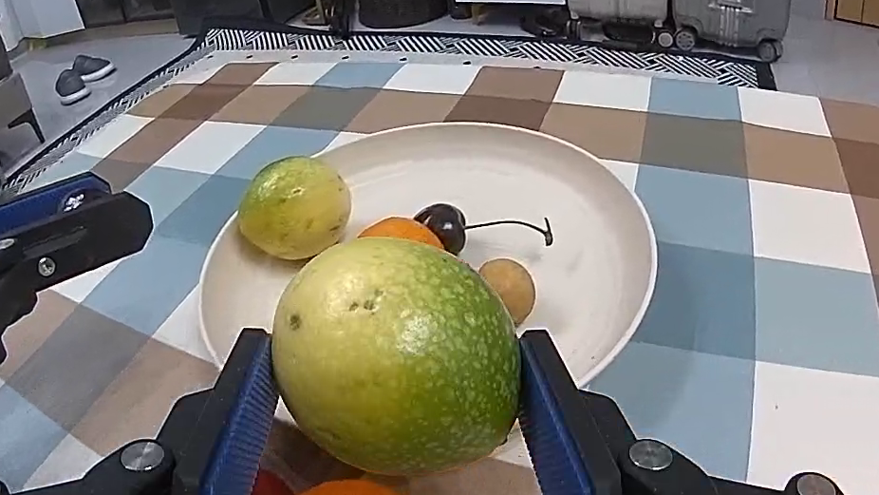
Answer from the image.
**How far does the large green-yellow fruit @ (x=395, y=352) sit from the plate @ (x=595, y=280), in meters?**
0.166 meters

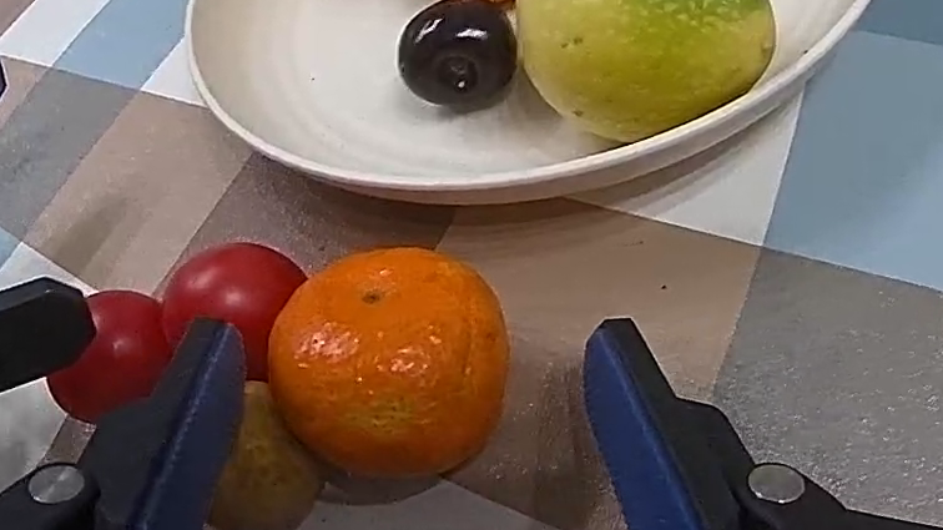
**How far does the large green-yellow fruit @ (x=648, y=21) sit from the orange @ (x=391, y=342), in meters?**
0.069 meters

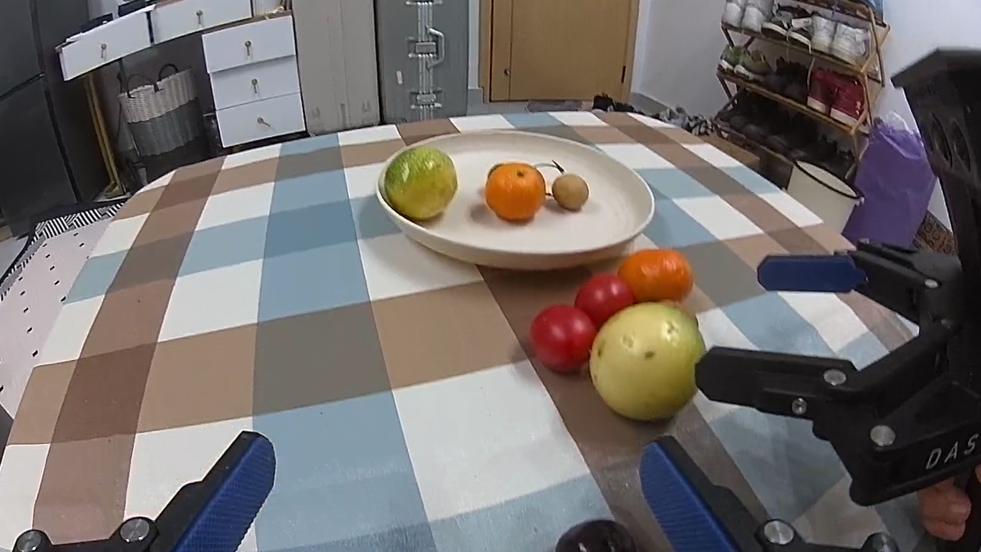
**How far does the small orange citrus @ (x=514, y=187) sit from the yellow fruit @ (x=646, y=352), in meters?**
0.159 meters

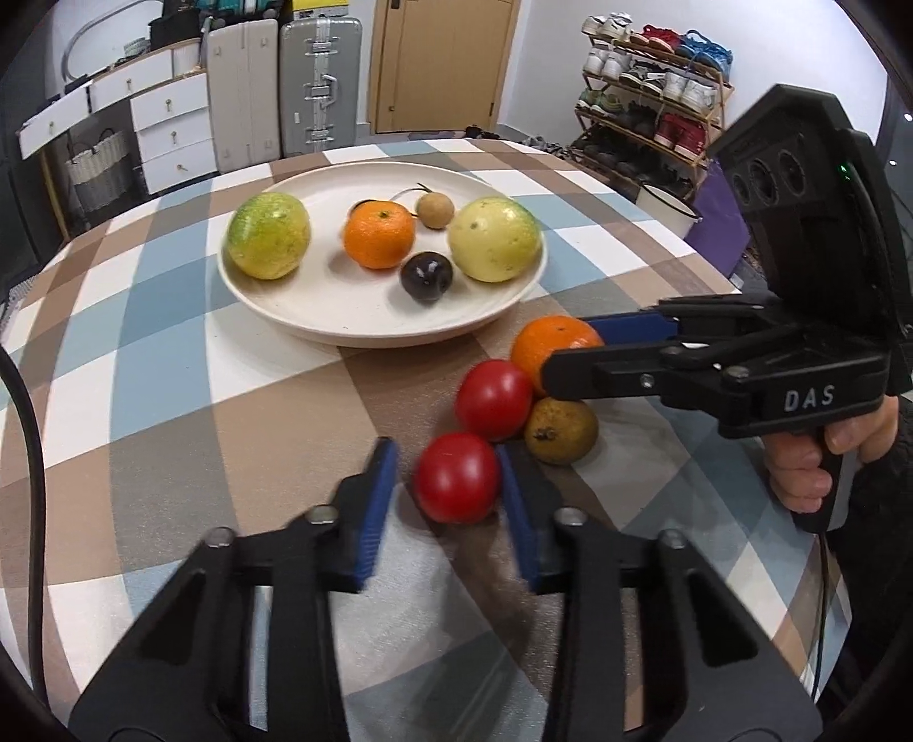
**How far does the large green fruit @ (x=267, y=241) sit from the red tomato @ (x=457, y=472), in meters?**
0.138 meters

